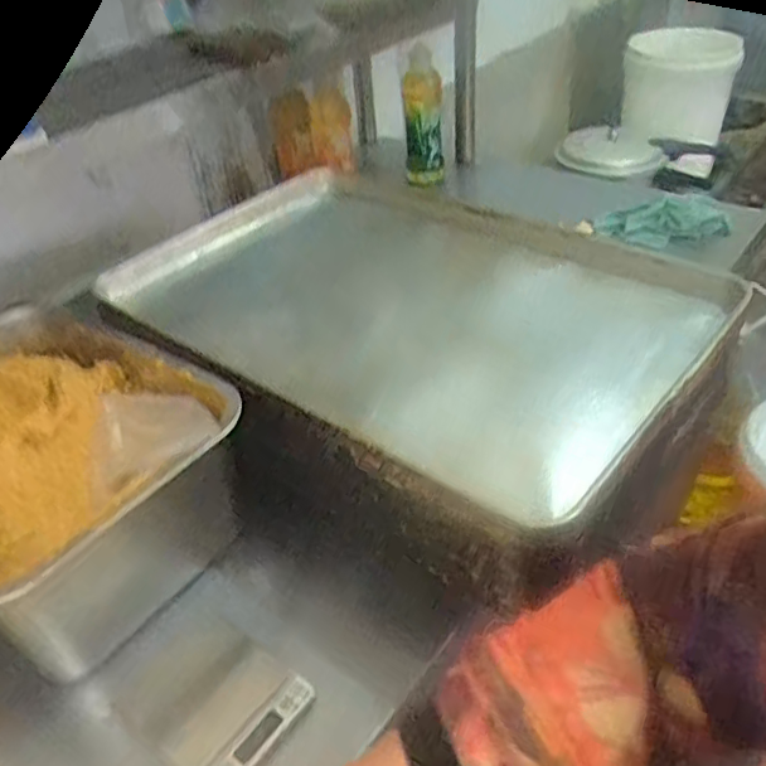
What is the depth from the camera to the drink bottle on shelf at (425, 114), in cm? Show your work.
Edge pixels: (417, 42), (427, 185)
Physical size across the view ≈ 24.1 cm
Size in pixels = √((427 − 417)² + (185 − 42)²) = 143 px
Focal length ≈ 710 px
Distance from the camera = focal length × physical size ÷ size in pixels = 710 × 24.1 ÷ 143 = 119.7 cm
